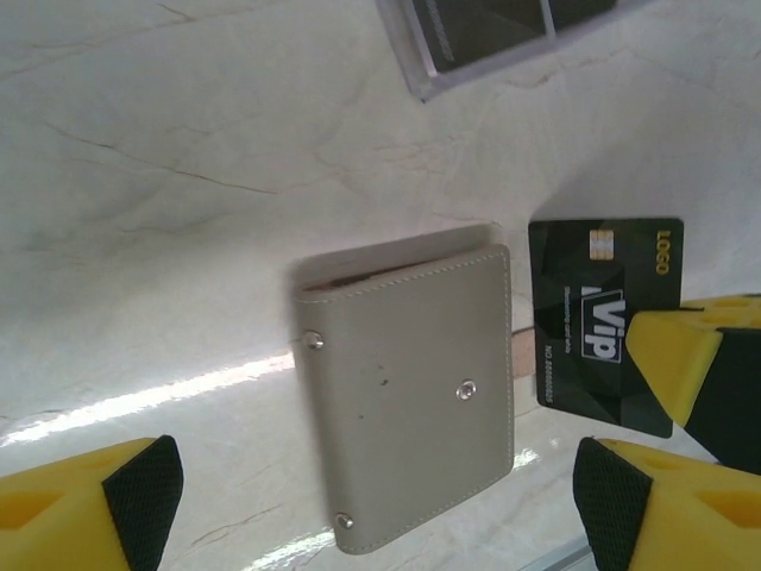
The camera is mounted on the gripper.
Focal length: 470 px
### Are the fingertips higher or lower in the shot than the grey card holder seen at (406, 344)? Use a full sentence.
In the shot, the fingertips appear lower than the grey card holder seen at (406, 344).

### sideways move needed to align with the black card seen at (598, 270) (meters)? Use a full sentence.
With respect to the gripper tips, the lateral displacement of the black card seen at (598, 270) is 0.086 metres to the right.

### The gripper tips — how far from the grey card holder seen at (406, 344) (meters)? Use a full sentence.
From the end effector fingertips to the grey card holder it is 0.073 metres.

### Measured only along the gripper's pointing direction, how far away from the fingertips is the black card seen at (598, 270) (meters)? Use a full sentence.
The gripper's remaining advance to be level with the black card seen at (598, 270) is 0.095 metres.

